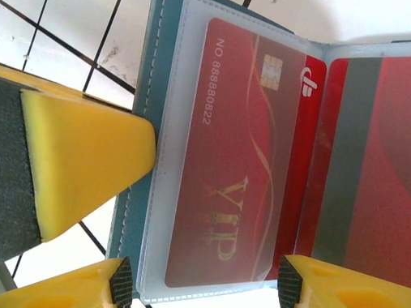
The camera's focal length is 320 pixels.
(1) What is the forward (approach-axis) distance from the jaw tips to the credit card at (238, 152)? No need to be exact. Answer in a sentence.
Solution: The credit card at (238, 152) is 1 inch ahead.
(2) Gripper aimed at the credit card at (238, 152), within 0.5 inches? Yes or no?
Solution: no
